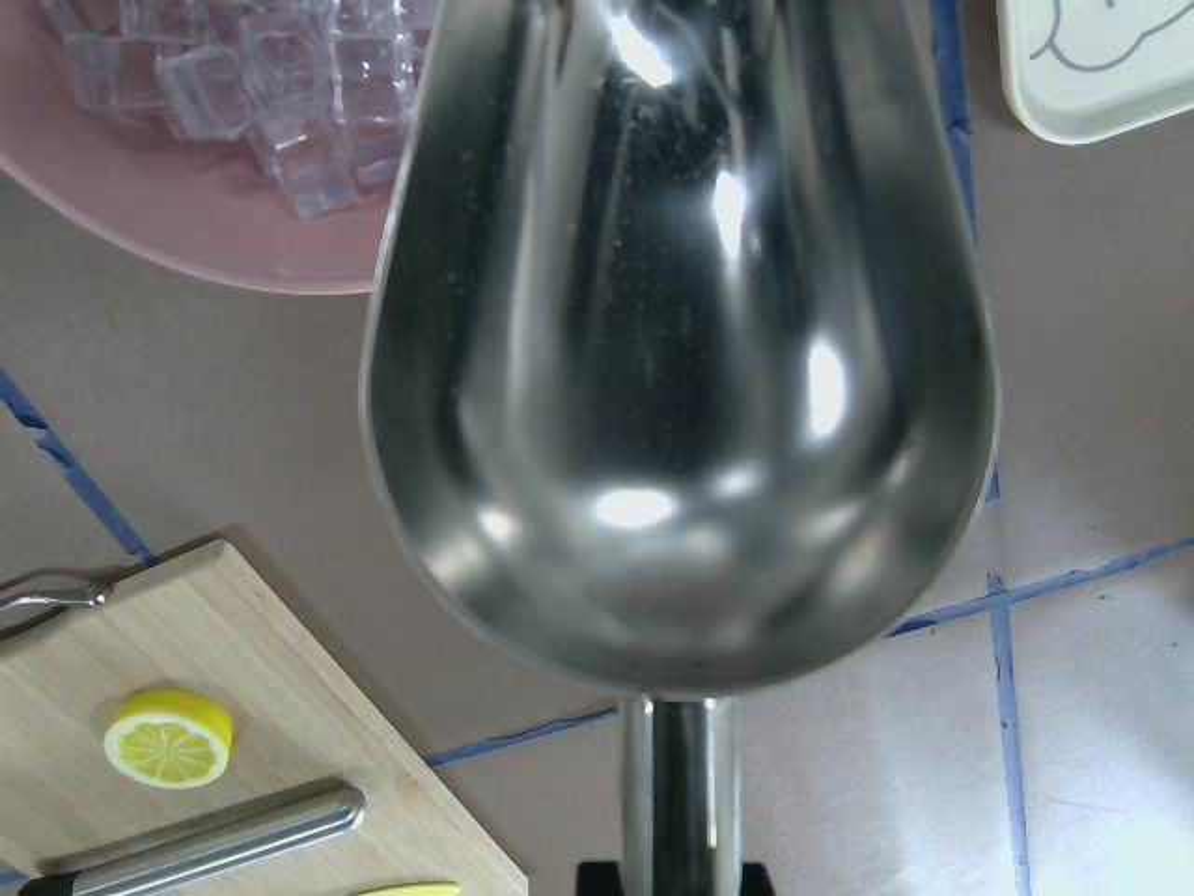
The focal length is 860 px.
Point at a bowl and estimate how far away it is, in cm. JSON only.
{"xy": [196, 210], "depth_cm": 24.8}
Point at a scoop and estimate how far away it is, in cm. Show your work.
Position in the image: (678, 381)
Edge pixels: (372, 448), (989, 448)
Span in pixels = 989 − 372 = 617 px
Actual span ≈ 9.5 cm
Distance from the camera = focal length × actual span / span in pixels = 860 × 9.5 / 617 = 13.2 cm
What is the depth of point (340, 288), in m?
0.245
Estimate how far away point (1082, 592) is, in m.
0.474
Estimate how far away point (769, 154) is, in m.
0.145
